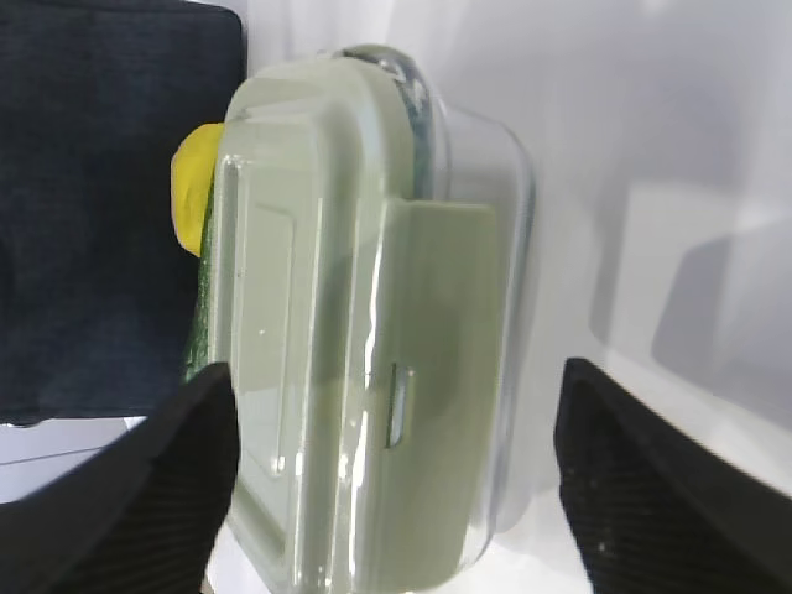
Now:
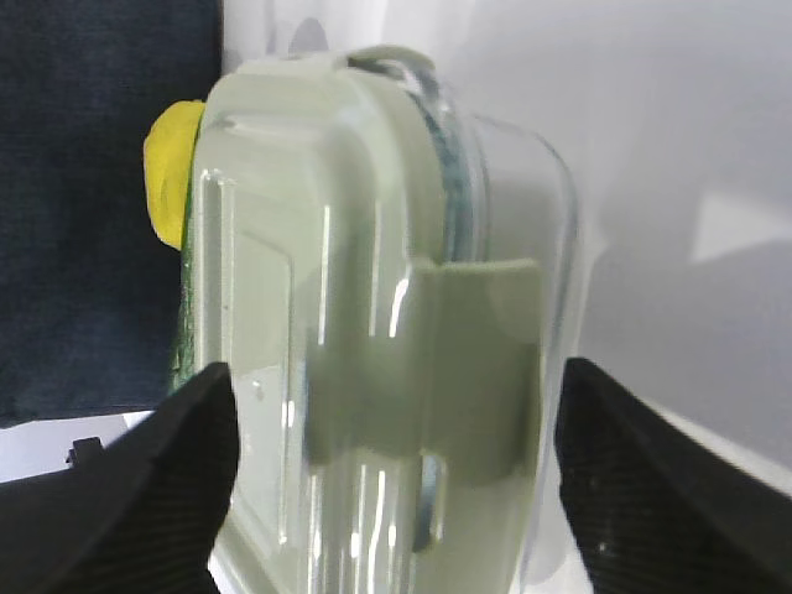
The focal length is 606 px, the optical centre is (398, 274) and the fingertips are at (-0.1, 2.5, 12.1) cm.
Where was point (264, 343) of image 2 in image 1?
[269, 297]
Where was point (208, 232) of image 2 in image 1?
[226, 209]
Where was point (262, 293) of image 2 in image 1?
[270, 255]
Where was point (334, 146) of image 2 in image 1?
[330, 117]
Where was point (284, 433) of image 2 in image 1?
[283, 371]
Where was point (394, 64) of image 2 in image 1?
[382, 58]
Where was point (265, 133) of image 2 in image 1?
[276, 117]
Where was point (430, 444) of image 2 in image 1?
[401, 357]
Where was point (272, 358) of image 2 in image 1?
[276, 308]
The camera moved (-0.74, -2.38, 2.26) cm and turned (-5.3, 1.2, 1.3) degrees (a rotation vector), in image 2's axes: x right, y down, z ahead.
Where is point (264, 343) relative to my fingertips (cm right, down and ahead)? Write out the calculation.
Same point in image 1: (269, 297)
Lens distortion: small
Corrected for the turn = (269, 297) rotated by (5.3, -1.2, -1.3) degrees = (256, 244)
Shift in y = 244 - 343 = -99 px
Pixels from centre = 244 - 274 = -30 px
Depth = (focal length * move down - pixels from centre * move ahead) / shift = (606 * (-2.38) - (-30) * 2.26) / (-99) = (-1442.28 - (-67.8)) / (-99) = -1374.48 / (-99) = 13.9 cm
Right of the camera = (x - centre x) * depth / focal length = (264 - 398) * 13.9 / 606 = -3.1 cm
Down from the camera = (y - centre y) * depth / focal length = (343 - 274) * 13.9 / 606 = 1.6 cm
From the fingertips = (right, down, depth) - fingertips = (-3.1, 1.6, 13.9) - (-0.1, 2.5, 12.1) = (-3.0, -0.9, 1.8) cm
Would the fingertips close on that exact spot? no
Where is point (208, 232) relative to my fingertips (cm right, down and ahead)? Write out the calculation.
Same point in image 1: (226, 209)
Lens distortion: small
Corrected for the turn = (226, 209) rotated by (5.3, -1.2, -1.3) degrees = (208, 155)
Shift in y = 155 - 232 = -77 px
Pixels from centre = 155 - 274 = -119 px
Depth = (focal length * move down - pixels from centre * move ahead) / shift = (606 * (-2.38) - (-119) * 2.26) / (-77) = (-1442.28 - (-268.94)) / (-77) = -1173.34 / (-77) = 15.2 cm
Right of the camera = (x - centre x) * depth / focal length = (208 - 398) * 15.2 / 606 = -4.8 cm
Down from the camera = (y - centre y) * depth / focal length = (232 - 274) * 15.2 / 606 = -1.1 cm
From the fingertips = (right, down, depth) - fingertips = (-4.8, -1.1, 15.2) - (-0.1, 2.5, 12.1) = (-4.7, -3.6, 3.1) cm
Would the fingertips close on that exact spot? no
